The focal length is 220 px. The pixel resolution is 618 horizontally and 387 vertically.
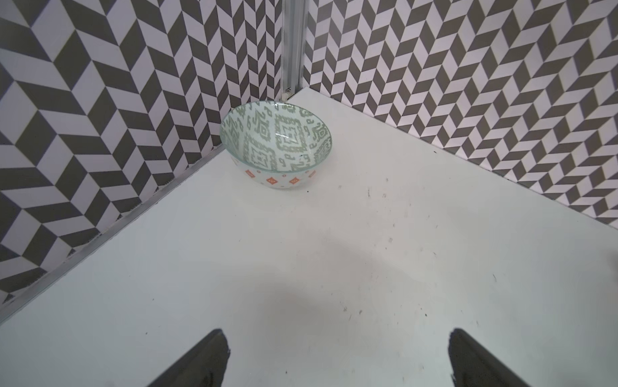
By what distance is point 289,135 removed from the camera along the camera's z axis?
364 millimetres

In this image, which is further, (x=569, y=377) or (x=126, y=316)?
(x=569, y=377)

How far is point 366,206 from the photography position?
12.25 inches

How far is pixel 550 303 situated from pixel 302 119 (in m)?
0.395

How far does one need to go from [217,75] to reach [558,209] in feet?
2.044

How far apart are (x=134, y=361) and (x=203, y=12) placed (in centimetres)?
36.1

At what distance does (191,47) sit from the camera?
299mm

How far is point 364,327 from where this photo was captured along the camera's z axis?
212 millimetres

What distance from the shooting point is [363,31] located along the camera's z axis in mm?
422

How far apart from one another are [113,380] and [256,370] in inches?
4.00

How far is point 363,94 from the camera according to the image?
484mm

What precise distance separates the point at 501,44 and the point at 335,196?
33.8cm

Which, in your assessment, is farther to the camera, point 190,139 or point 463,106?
point 463,106

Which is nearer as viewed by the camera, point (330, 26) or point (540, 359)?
point (540, 359)

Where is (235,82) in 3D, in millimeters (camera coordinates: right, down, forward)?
(-127, -179, 395)

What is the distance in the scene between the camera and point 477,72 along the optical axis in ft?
1.222

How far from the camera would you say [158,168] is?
0.311 m

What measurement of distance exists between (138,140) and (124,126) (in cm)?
2.1

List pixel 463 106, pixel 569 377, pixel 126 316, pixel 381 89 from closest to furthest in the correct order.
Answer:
pixel 126 316
pixel 569 377
pixel 463 106
pixel 381 89

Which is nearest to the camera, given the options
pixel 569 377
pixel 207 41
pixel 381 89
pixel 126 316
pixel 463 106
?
pixel 126 316

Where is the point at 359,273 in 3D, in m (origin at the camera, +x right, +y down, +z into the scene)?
(0.057, 0.084, 0.247)

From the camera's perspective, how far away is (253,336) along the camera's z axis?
0.189 metres

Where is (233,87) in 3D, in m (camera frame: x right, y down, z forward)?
(-0.129, -0.170, 0.393)
